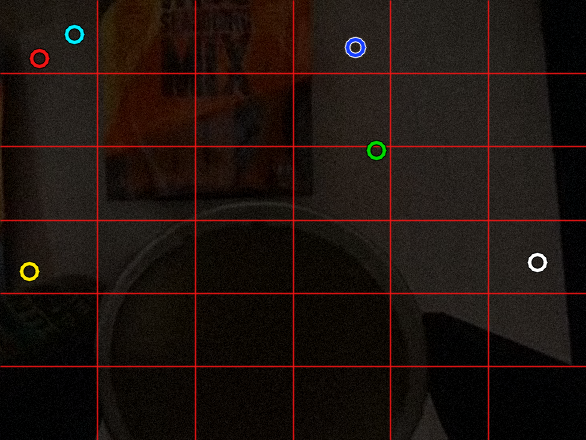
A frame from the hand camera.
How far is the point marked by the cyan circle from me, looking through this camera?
Its depth is about 19.1 cm.
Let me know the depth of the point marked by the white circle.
Its depth is about 21.3 cm.
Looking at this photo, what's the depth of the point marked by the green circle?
20.5 cm.
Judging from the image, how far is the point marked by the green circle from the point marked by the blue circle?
Around 4.0 cm.
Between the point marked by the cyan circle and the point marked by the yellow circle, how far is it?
I get 9.3 cm.
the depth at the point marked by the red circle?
18.9 cm.
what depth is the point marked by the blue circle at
20.3 cm.
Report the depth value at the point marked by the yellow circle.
It's 18.9 cm away.
